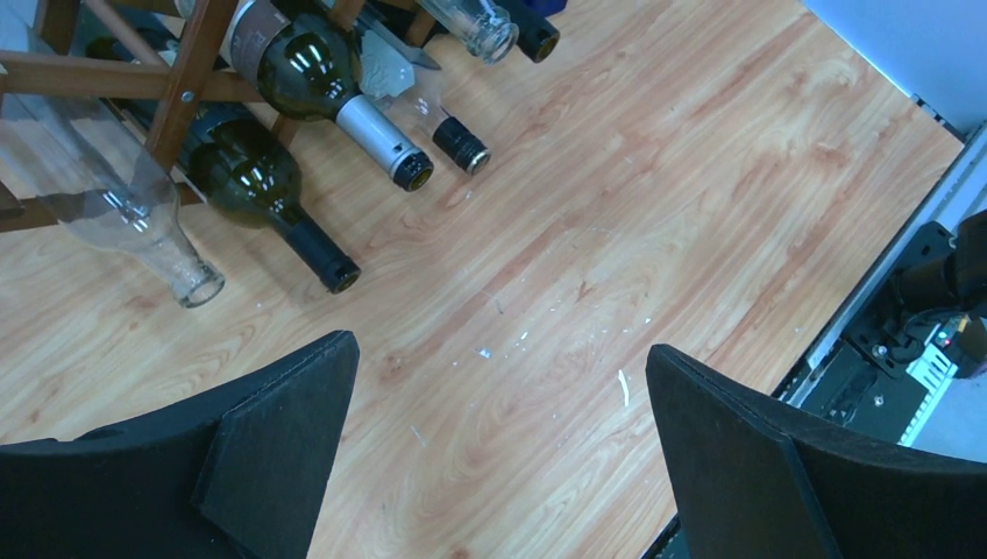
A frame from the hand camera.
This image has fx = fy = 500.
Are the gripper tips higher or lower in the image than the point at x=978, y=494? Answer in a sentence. In the image, the gripper tips appear higher than the point at x=978, y=494.
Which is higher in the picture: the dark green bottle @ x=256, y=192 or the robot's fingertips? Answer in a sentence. The dark green bottle @ x=256, y=192 is higher in the picture.
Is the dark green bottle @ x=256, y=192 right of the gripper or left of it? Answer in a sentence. To grasp the dark green bottle @ x=256, y=192, the jaws have to slide left.
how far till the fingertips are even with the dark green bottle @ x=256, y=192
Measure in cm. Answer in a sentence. Ignoring sideways offset, the dark green bottle @ x=256, y=192 is ahead of the fingertips along the tool axis by 21.0 cm.
